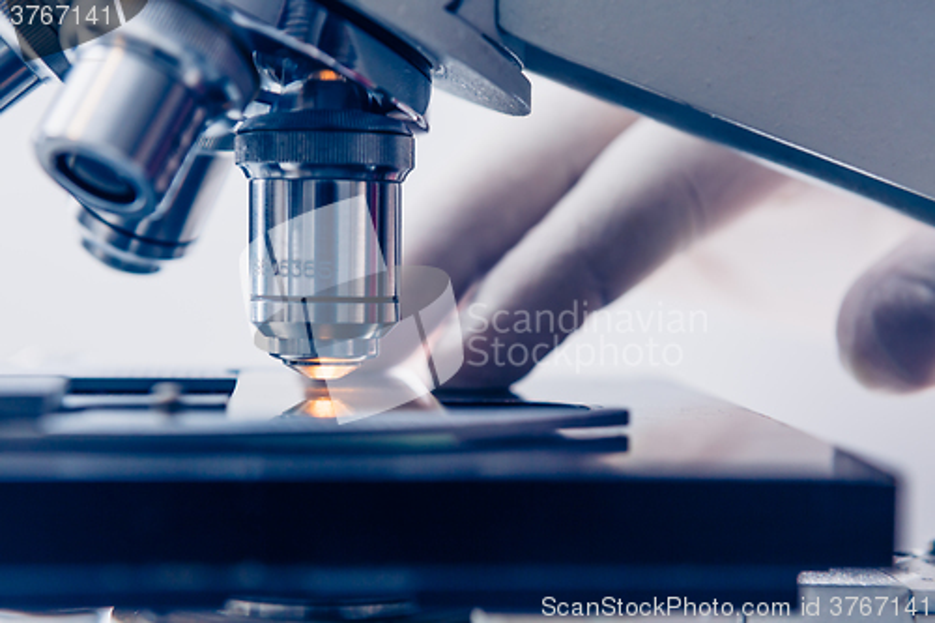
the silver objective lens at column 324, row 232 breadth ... 2.1 centimeters
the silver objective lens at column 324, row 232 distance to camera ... 18.8 centimeters
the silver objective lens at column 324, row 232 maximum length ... 3.7 centimeters
